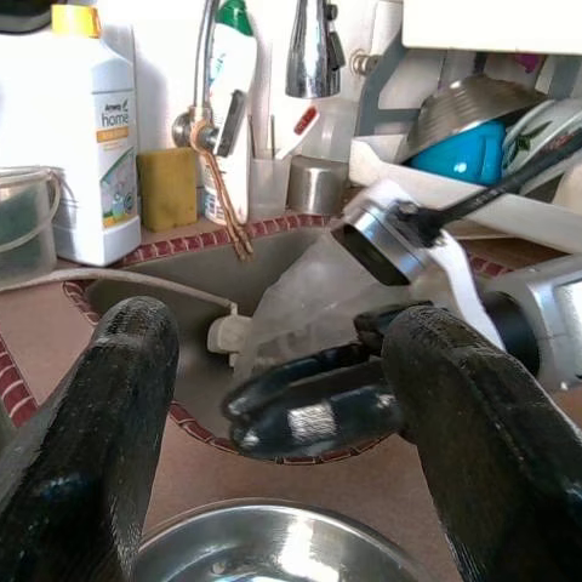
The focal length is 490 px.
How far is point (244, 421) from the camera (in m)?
0.194
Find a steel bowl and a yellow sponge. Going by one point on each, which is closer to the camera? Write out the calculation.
Steel bowl: at (247, 540), depth ≈ 22.0 cm
Yellow sponge: at (166, 170), depth ≈ 56.5 cm
Comparison: 22.0 < 56.5
Answer: steel bowl
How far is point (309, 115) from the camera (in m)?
0.641
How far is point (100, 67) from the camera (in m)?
0.415
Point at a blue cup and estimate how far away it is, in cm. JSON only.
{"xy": [468, 157], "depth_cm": 64.0}
